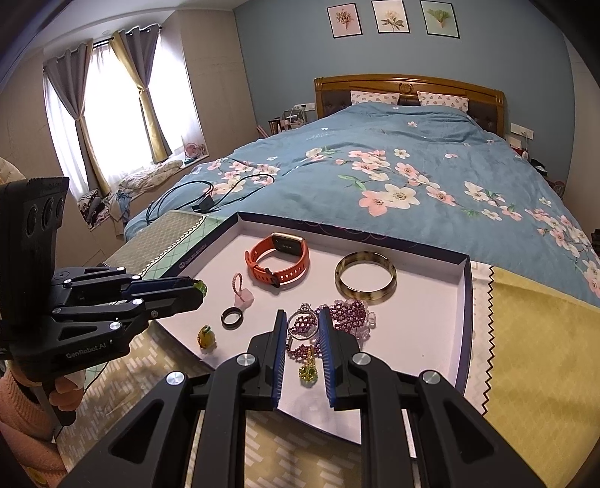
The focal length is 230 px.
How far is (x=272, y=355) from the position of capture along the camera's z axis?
8.4 centimetres

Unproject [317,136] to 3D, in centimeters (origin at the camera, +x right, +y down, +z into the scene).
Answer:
(7.7, -57.6, 96.9)

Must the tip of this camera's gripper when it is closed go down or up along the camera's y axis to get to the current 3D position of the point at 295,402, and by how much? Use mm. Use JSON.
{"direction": "down", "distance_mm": 67}

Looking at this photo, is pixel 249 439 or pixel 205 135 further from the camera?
pixel 205 135

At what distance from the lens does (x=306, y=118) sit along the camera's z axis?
2187 millimetres

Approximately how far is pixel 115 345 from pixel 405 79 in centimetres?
228.3

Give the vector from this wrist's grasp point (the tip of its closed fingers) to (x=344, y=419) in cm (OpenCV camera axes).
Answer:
(2.8, 7.3, 0.0)

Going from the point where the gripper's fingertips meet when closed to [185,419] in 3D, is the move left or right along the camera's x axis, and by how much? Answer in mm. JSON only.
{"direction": "left", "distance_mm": 39}

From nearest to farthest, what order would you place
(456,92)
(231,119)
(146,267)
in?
(146,267) < (456,92) < (231,119)

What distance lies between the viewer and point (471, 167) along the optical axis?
671mm

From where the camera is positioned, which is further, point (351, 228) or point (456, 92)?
point (456, 92)

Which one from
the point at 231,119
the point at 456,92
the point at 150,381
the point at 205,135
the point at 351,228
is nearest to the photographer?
the point at 150,381

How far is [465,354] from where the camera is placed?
0.399 feet

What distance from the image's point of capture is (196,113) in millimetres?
1852

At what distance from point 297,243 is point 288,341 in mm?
109

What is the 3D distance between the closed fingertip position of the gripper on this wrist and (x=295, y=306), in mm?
84

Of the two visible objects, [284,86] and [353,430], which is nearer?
[353,430]

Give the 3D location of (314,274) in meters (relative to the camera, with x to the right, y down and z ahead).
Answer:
(0.014, 0.016, 0.240)

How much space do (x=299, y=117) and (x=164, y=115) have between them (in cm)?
150.9

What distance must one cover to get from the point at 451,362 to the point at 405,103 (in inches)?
80.73

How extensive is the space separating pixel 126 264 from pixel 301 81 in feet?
8.21

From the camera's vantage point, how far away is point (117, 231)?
1.54 m

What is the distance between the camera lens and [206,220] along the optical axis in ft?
1.23

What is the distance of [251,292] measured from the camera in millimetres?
236

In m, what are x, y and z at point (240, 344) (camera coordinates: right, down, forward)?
(-0.054, 0.074, 0.190)

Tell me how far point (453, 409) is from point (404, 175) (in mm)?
649

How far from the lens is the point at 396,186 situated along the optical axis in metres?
0.50
